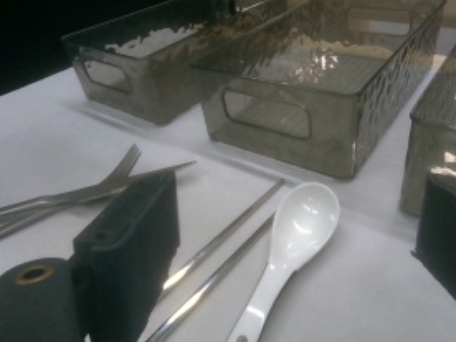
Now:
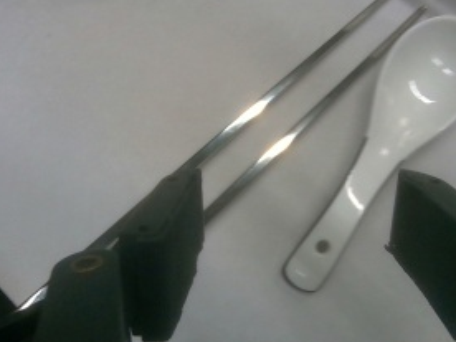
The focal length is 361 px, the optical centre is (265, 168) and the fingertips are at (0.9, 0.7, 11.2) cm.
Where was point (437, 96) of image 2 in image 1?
[312, 228]
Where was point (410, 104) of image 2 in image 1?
[293, 234]
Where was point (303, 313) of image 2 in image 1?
out of view
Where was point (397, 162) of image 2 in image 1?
[291, 272]
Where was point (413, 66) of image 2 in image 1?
[292, 213]
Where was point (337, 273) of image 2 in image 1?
out of view
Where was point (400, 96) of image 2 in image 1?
[287, 232]
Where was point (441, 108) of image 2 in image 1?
[316, 233]
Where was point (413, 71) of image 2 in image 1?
[293, 216]
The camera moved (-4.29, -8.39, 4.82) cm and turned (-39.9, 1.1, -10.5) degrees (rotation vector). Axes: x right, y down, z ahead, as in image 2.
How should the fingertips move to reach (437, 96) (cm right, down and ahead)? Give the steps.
In image 1: (312, 228)
Lens distortion: small
Corrected for the turn = (312, 228) rotated by (39.9, -1.1, 10.5) degrees = (323, -34)
Disparity in y = -34 - 96 = -130 px
Pixels from centre = -34 - 168 = -202 px
Depth = (focal length · move down - pixels from centre · move ahead) / disparity = (361 · (-8.39) - (-202) · 4.82) / (-130) = (-3028.79 - (-973.64)) / (-130) = -2055.15 / (-130) = 15.8 cm
Right of the camera = (x - centre x) · depth / focal length = (437 - 265) · 15.8 / 361 = 7.5 cm
Down from the camera = (y - centre y) · depth / focal length = (96 - 168) · 15.8 / 361 = -3.2 cm
Offset = (right, down, depth) - fingertips = (7.5, -3.2, 15.8) - (0.9, 0.7, 11.2) = (6.6, -3.9, 4.6) cm
Between the fingers? no
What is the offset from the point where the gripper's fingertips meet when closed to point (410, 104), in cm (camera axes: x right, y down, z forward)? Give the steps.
In image 1: (293, 234)
Lens distortion: small
Corrected for the turn = (293, 234) rotated by (39.9, -1.1, 10.5) degrees = (301, -31)
Disparity in y = -31 - 104 = -135 px
Pixels from centre = -31 - 168 = -199 px
Depth = (focal length · move down - pixels from centre · move ahead) / disparity = (361 · (-8.39) - (-199) · 4.82) / (-135) = (-3028.79 - (-959.18)) / (-135) = -2069.61 / (-135) = 15.3 cm
Right of the camera = (x - centre x) · depth / focal length = (410 - 265) · 15.3 / 361 = 6.1 cm
Down from the camera = (y - centre y) · depth / focal length = (104 - 168) · 15.3 / 361 = -2.7 cm
Offset = (right, down, depth) - fingertips = (6.1, -2.7, 15.3) - (0.9, 0.7, 11.2) = (5.2, -3.4, 4.1) cm
Between the fingers? no
